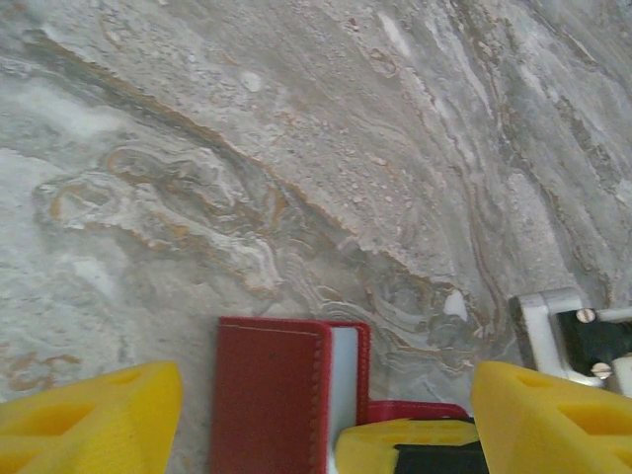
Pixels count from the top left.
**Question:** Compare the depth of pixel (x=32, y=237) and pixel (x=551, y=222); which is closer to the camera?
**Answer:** Pixel (x=32, y=237).

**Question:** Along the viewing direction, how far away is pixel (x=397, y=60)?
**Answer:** 249 millimetres.

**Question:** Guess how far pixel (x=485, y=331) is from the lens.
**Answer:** 257 millimetres.

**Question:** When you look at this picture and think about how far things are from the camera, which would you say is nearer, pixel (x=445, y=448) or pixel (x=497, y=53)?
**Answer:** Pixel (x=445, y=448).

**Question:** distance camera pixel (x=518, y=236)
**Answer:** 290 millimetres.

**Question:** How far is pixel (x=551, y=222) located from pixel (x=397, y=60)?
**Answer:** 186 millimetres.

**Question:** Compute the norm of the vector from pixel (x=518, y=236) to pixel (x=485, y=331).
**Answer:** 82 millimetres.

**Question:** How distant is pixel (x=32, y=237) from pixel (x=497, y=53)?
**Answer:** 334 millimetres.

